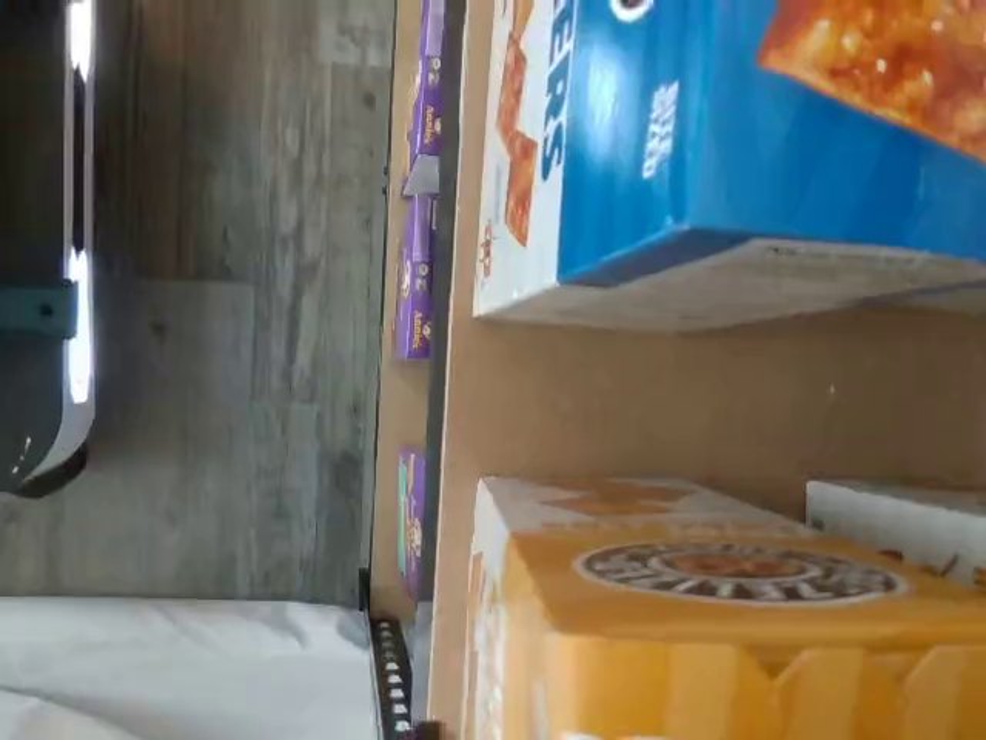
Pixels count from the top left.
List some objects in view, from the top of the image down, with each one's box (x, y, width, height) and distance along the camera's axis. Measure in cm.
- blue cracker box: [475, 0, 511, 330], 14.3 cm
- purple box: [404, 0, 41, 196], 78.7 cm
- purple box: [394, 196, 42, 163], 78.9 cm
- purple box: [399, 449, 26, 149], 87.0 cm
- white box: [807, 481, 179, 106], 27.1 cm
- white cloth: [0, 598, 377, 142], 94.8 cm

